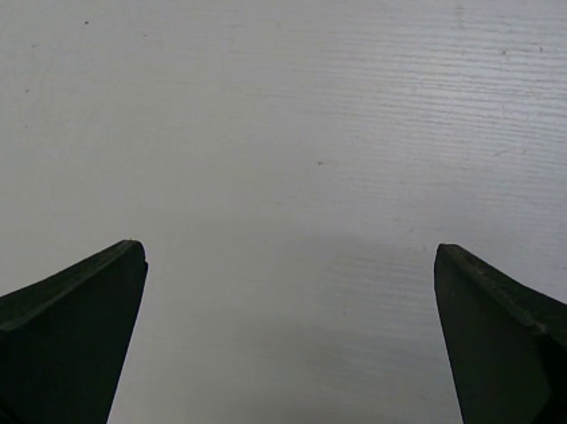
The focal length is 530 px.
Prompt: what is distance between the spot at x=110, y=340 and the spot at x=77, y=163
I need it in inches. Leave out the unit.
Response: 10.0

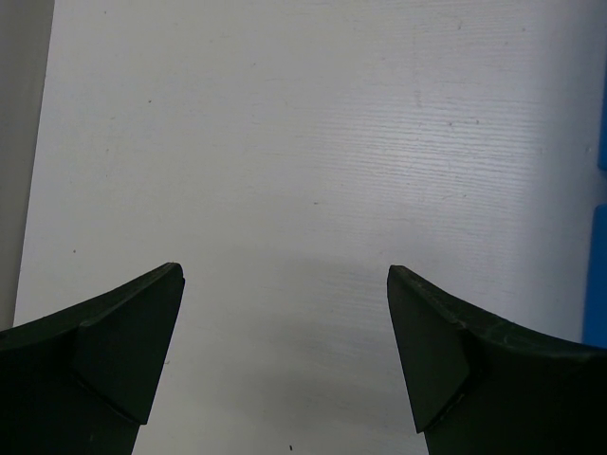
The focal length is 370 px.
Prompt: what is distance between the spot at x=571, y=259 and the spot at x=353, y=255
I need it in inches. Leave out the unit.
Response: 5.9

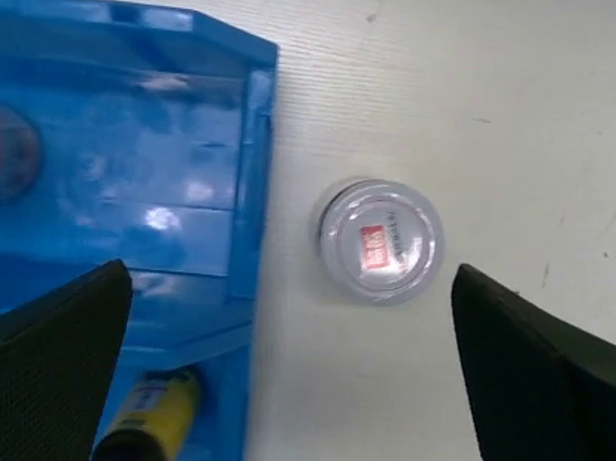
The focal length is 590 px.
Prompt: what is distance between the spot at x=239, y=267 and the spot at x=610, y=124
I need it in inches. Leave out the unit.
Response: 10.2

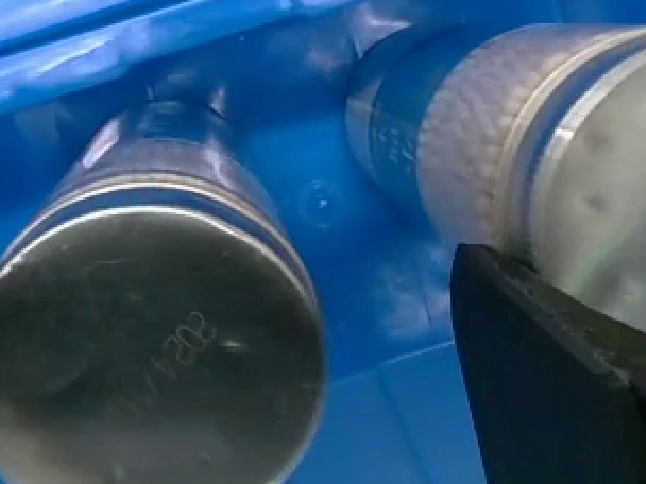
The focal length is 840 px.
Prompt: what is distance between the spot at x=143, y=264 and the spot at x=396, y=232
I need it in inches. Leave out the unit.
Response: 7.2

